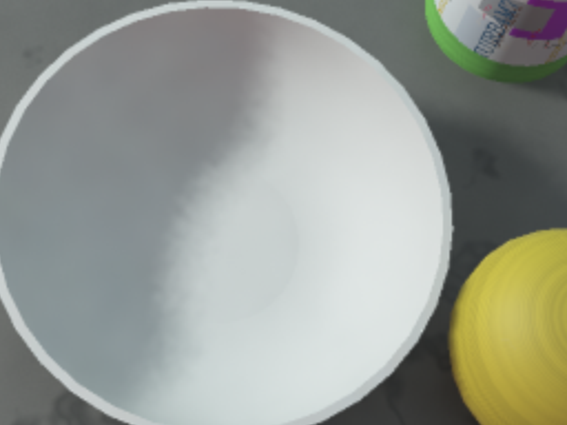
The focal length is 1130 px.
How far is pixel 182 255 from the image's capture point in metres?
0.399

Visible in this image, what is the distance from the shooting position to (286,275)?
1.313ft

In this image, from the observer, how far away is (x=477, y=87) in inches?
17.18

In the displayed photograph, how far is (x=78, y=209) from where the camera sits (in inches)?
15.55

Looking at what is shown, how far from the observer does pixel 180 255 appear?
399 mm

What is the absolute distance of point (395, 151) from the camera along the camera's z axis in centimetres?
39.4

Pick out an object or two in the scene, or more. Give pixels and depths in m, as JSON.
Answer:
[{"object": "bowl", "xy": [218, 220], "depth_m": 0.405}]

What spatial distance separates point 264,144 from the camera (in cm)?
41.5

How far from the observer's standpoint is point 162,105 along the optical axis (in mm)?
408
